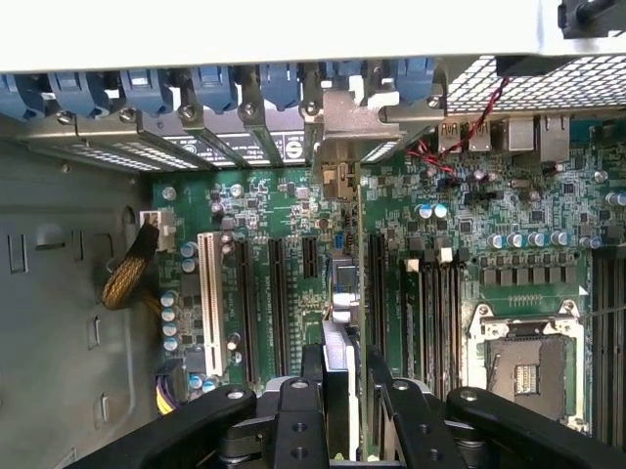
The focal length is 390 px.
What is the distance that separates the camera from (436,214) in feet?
0.76

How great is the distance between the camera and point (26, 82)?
114 millimetres

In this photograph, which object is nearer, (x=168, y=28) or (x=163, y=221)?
(x=168, y=28)

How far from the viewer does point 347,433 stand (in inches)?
4.83

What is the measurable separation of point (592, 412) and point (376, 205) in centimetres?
19.7

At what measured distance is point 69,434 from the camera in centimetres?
15.9

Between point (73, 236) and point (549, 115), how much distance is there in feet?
0.80

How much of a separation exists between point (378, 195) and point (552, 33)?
0.15 m

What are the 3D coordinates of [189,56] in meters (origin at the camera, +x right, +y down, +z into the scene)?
(-0.027, -0.041, 0.085)

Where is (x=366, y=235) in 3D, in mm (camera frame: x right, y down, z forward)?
(33, -2, 239)

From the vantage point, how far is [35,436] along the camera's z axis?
141mm

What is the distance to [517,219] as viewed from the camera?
0.24m

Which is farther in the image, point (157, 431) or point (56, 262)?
point (56, 262)

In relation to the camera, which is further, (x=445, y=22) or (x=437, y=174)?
(x=437, y=174)

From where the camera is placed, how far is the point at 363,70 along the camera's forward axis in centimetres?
12.2

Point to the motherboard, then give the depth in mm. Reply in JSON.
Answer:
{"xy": [285, 209], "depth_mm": 238}

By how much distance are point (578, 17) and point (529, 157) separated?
14.8cm

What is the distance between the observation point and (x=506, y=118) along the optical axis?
0.21 metres
